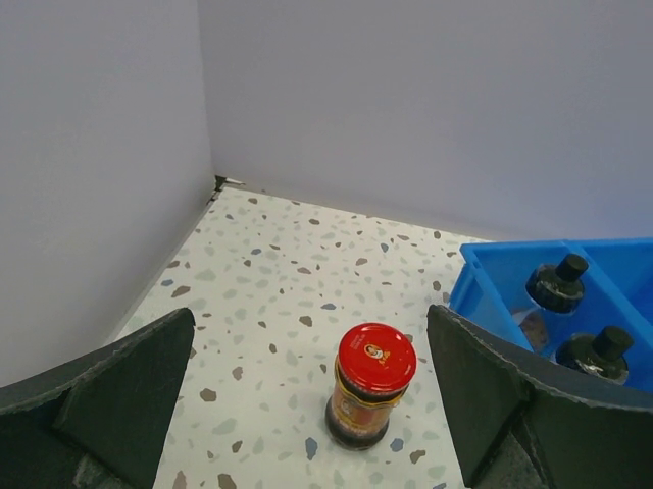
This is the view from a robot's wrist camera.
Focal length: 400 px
end effector advance needed to reach the blue bin located at [495, 267] (centimeters) ... 23.5
the red-capped jar located at [378, 359] distance to camera (centimeters) ... 32.5
the red-capped jar located at [378, 359] lateral side vs the fingertips ... right
TCP lateral offset to the blue bin located at [495, 267] (centimeters) ... 21.6 to the right
